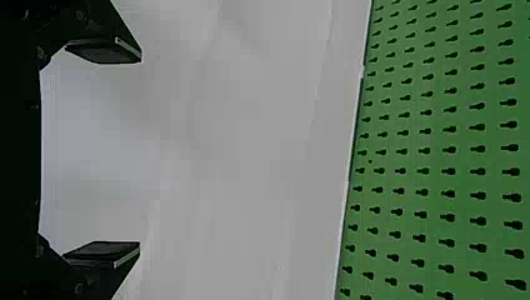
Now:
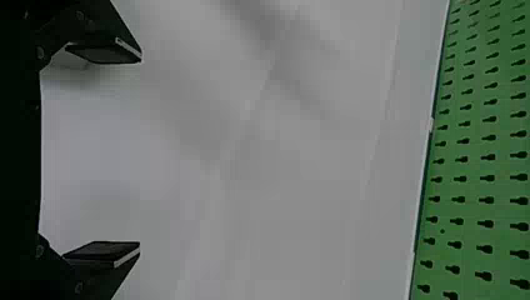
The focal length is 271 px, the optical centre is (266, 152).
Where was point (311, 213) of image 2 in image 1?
[263, 159]
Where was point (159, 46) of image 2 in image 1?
out of view
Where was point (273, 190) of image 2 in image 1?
[229, 139]
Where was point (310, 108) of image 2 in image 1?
[260, 62]
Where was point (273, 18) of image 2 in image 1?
out of view
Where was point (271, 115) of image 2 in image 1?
[225, 67]
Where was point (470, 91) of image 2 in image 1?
[393, 54]
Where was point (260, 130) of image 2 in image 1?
[215, 82]
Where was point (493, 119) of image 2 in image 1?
[409, 78]
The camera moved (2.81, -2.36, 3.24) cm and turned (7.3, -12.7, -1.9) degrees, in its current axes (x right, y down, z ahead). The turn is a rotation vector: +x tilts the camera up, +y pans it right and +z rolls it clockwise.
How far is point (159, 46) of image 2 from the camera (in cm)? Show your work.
In image 1: out of view, so can't triangulate
Depth by eye ≈ 33.2 cm
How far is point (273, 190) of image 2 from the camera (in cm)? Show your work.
In image 1: (229, 139)
Lens distortion: small
Without the rotation = (229, 139) rotated by (-7.3, 12.7, 1.9) degrees = (289, 173)
Parallax in y = 173 − 190 = -17 px
Pixels from centre = 173 − 152 = 21 px
Depth = (focal length × move down − pixels from centre × move ahead) / parallax = (271 × (-2.36) − 21 × 3.24) / (-17) = (-639.56 − 68.04) / (-17) = -707.6 / (-17) = 41.6 cm
